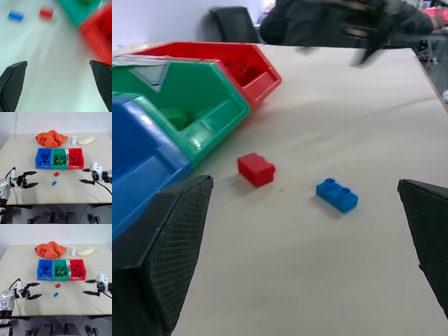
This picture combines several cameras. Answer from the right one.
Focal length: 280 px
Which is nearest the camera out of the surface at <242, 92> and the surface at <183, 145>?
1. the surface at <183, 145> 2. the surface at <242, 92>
1.

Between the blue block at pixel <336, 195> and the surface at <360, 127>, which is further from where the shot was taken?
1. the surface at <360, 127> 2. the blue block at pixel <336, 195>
1.

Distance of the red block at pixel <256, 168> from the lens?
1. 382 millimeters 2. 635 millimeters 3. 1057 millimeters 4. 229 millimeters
4.

